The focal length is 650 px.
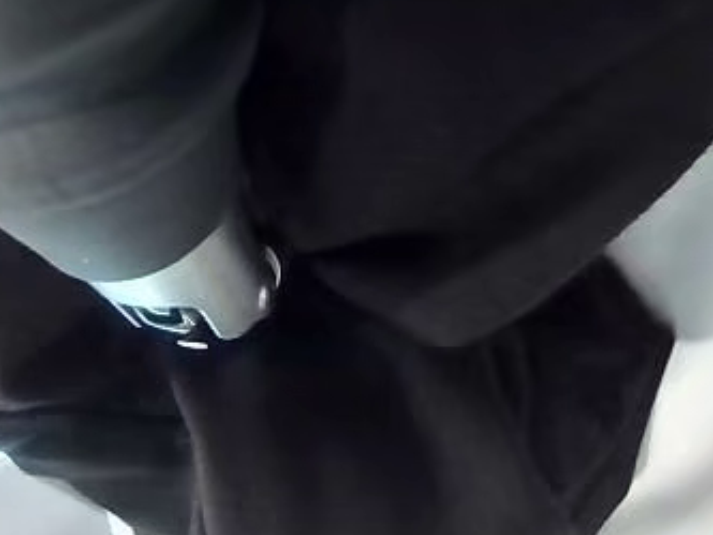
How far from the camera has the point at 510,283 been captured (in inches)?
4.26

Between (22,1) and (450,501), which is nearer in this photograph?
(22,1)

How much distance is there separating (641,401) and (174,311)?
0.474ft

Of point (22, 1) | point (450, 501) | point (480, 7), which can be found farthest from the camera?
point (450, 501)

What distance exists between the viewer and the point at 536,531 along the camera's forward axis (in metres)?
0.14

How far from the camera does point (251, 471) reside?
102 millimetres

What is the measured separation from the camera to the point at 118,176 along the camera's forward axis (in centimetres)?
6.2

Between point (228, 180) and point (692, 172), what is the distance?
9.9cm

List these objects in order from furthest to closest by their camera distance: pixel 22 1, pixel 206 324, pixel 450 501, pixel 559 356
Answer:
pixel 559 356, pixel 450 501, pixel 206 324, pixel 22 1

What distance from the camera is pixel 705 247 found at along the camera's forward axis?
14.0 centimetres

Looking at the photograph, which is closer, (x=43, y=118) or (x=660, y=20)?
(x=43, y=118)

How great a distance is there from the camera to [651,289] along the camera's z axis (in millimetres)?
201

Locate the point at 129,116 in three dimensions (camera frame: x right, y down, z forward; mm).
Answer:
(-22, -15, 59)

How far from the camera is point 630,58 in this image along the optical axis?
8.0cm

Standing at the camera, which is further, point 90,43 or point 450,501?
point 450,501

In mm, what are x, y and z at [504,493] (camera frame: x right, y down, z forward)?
(27, 42, 133)

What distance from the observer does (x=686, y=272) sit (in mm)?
144

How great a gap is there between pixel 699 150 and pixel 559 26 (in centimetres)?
3.7

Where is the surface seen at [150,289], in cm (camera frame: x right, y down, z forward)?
(-2.9, 0.3, 8.8)

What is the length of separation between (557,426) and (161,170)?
135 millimetres

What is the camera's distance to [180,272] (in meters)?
0.09

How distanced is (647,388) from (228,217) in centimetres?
14.9

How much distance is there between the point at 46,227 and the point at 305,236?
0.04 meters
